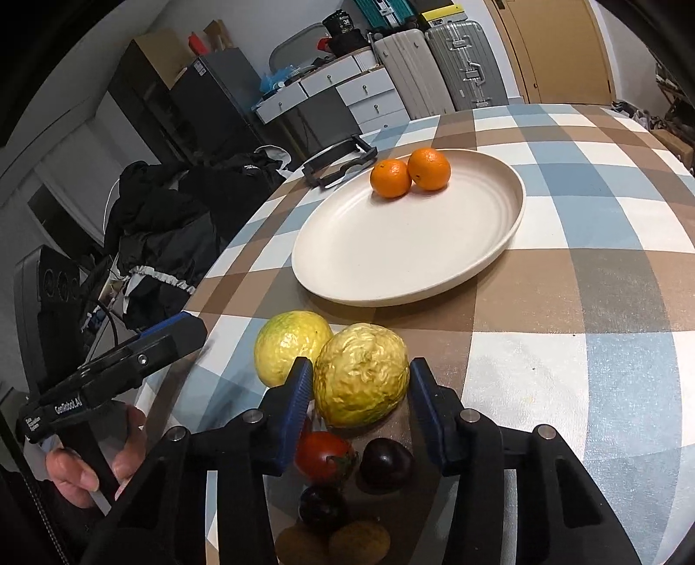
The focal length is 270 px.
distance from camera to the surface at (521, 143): 0.23 m.
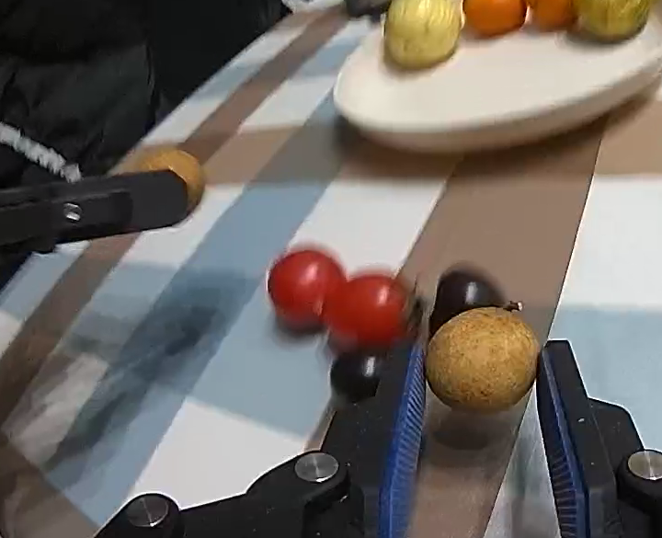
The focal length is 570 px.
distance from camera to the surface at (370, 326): 0.17 m.
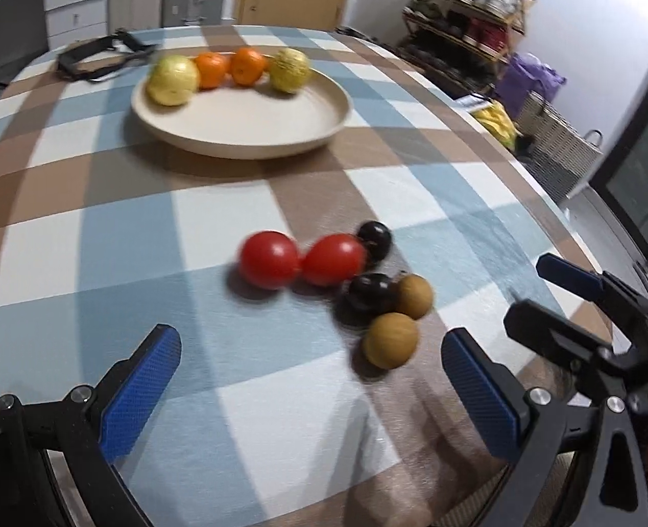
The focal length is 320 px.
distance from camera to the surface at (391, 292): 0.16 m.
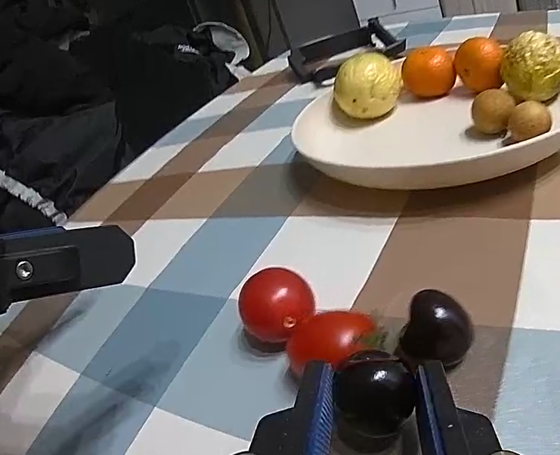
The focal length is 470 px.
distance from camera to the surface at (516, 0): 1.42 m.
